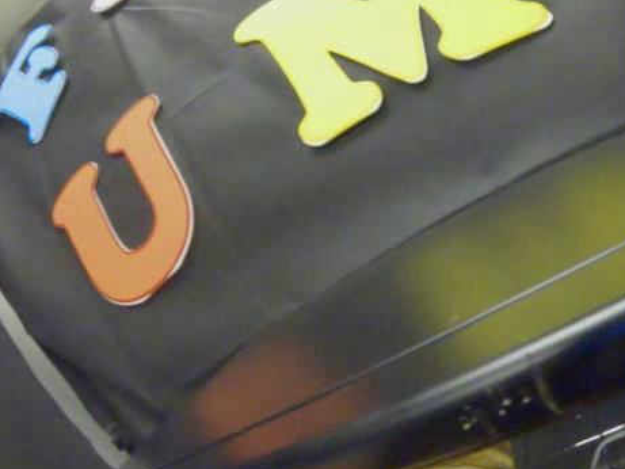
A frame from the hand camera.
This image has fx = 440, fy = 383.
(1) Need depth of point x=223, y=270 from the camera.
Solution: Roughly 57.6 cm from the viewpoint.
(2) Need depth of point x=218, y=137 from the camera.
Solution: Roughly 59.0 cm from the viewpoint.
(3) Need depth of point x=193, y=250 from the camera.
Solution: Roughly 59.8 cm from the viewpoint.
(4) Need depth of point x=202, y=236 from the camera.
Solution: Roughly 59.1 cm from the viewpoint.
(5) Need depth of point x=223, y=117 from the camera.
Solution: Roughly 59.0 cm from the viewpoint.
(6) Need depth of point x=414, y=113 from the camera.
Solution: Roughly 47.0 cm from the viewpoint.
